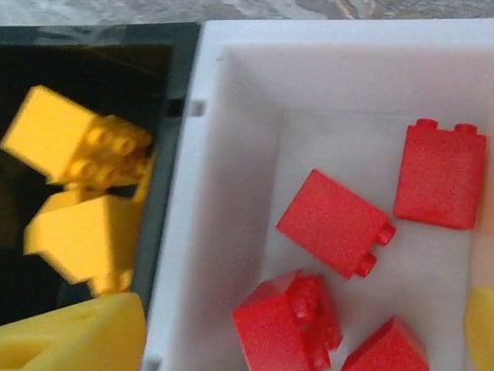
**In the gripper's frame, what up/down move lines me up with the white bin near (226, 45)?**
The gripper should go 0.044 meters up.

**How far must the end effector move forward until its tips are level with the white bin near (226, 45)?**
0.084 meters in the pointing direction.

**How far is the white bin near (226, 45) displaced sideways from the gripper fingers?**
Best guess: 0.028 meters left.

